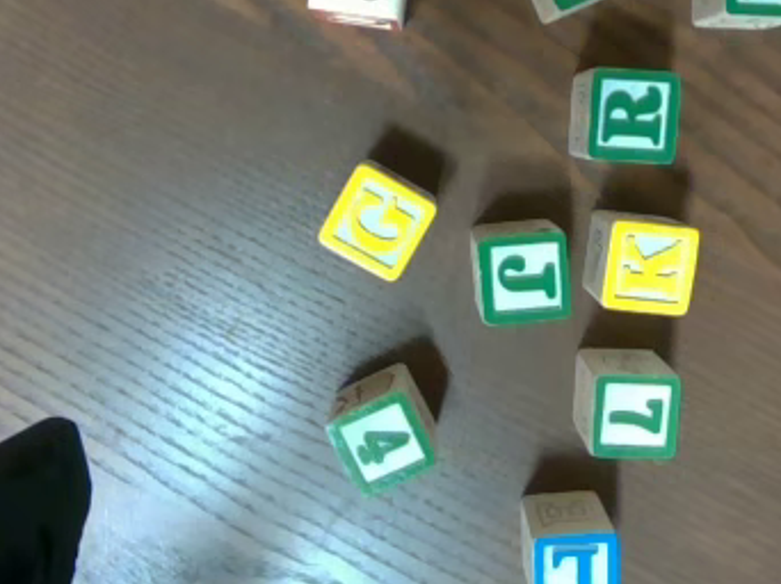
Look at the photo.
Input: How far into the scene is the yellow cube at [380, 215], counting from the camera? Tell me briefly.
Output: Maybe 0.246 metres.
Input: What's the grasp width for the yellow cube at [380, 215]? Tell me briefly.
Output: Around 0.030 metres, I'd say.
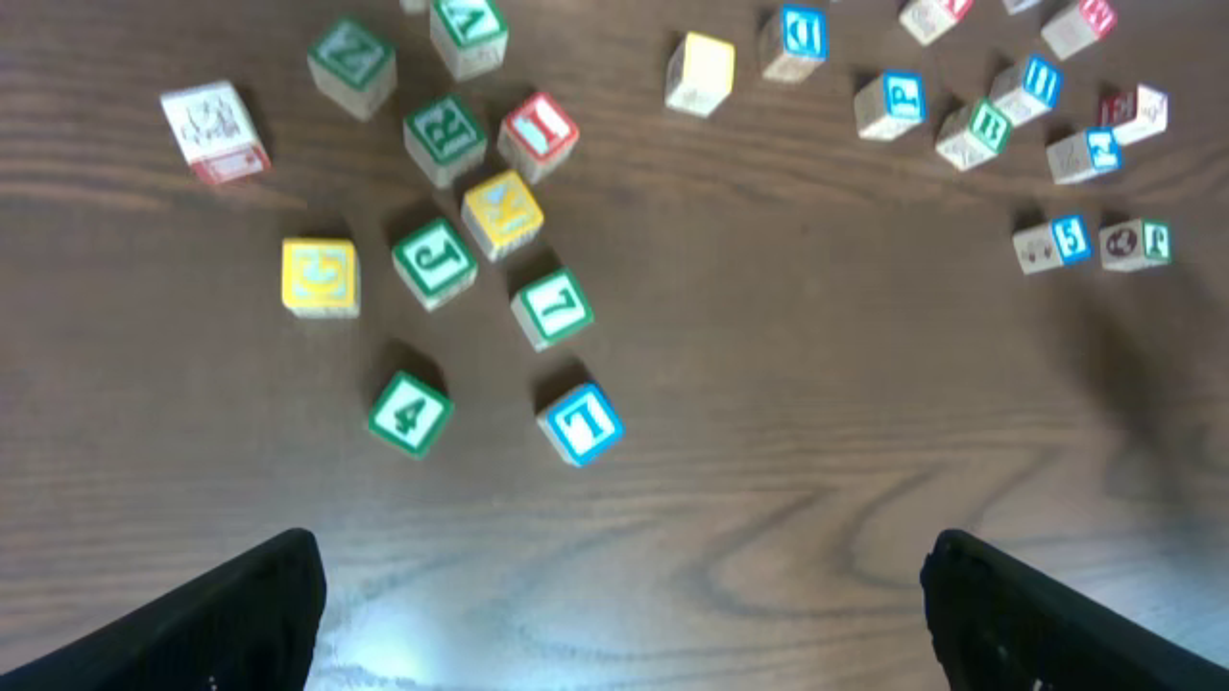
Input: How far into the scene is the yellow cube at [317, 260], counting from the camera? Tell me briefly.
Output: Maybe 0.282 metres.
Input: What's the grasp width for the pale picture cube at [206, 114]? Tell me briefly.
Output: Around 0.031 metres, I'd say.
